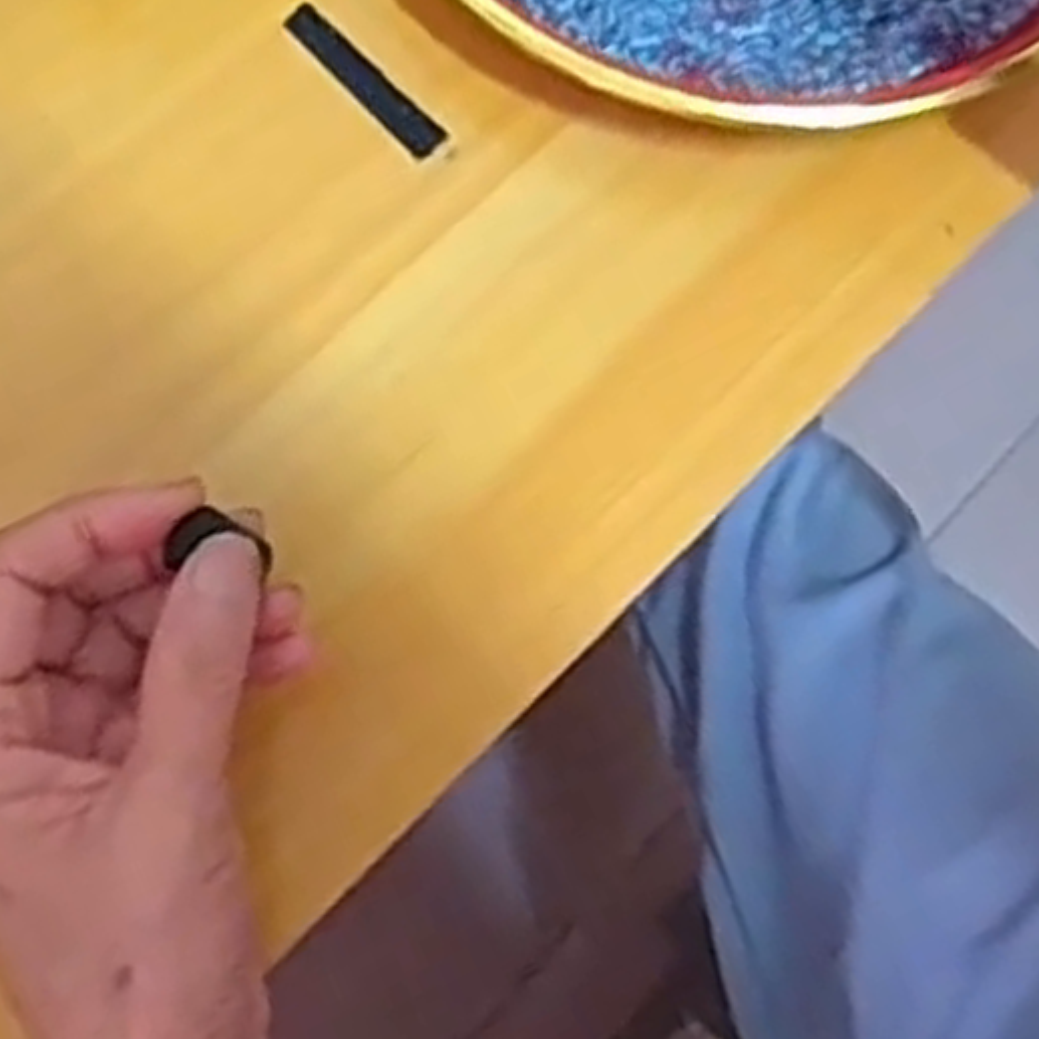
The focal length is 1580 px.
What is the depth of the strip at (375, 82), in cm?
40.8
